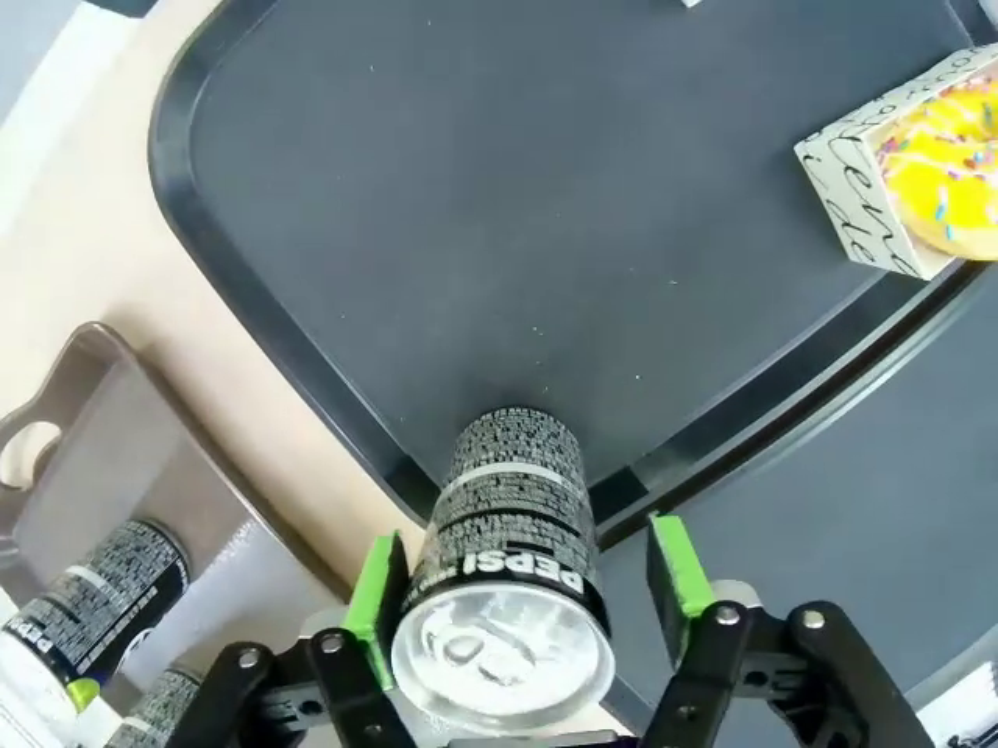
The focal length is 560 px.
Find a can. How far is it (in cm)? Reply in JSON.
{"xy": [501, 647], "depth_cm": 10.6}
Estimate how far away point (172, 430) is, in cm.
23.7
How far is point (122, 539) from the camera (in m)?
0.233
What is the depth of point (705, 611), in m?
0.098
